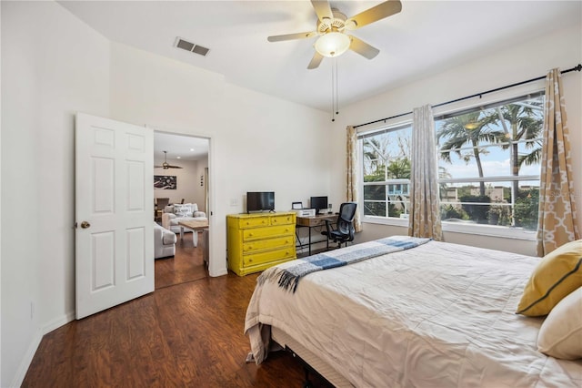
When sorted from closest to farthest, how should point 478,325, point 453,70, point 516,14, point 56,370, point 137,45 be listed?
point 478,325
point 56,370
point 516,14
point 137,45
point 453,70

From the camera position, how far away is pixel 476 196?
3.23 m

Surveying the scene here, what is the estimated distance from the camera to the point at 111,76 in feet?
8.77

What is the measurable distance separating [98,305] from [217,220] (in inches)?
62.5

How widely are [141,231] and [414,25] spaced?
3685 mm

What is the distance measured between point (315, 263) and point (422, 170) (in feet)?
8.49

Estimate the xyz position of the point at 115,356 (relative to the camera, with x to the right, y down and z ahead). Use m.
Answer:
(-1.29, 1.20, 1.77)

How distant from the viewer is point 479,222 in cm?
319

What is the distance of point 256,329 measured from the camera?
1.66 meters

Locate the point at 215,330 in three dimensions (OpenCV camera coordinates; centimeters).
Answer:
(-66, 119, 209)

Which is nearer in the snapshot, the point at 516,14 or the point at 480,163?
the point at 516,14

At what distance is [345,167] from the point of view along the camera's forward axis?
473cm

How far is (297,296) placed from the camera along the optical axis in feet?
4.65

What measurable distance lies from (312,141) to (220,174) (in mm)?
2080

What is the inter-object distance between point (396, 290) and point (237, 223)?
2489 millimetres

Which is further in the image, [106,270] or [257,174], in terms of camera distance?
[257,174]

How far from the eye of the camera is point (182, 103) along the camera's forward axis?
318 centimetres

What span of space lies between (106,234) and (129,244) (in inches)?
10.1

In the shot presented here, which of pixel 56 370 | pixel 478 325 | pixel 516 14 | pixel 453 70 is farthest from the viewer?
pixel 453 70

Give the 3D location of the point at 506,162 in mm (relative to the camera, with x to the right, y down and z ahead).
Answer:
(2680, -389, 2969)

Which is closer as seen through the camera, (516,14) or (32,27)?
(32,27)

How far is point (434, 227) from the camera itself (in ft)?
10.8

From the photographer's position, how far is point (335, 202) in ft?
16.3
